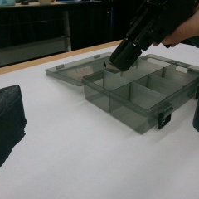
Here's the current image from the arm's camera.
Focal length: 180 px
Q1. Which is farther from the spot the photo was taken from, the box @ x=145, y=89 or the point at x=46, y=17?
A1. the point at x=46, y=17

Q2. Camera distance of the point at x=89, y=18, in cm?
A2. 189.3 cm

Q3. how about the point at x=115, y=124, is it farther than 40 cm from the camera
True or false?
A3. false

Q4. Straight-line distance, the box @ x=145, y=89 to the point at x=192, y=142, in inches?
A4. 3.7 in

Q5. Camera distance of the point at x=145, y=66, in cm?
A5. 36.7 cm

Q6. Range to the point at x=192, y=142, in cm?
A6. 22.9 cm

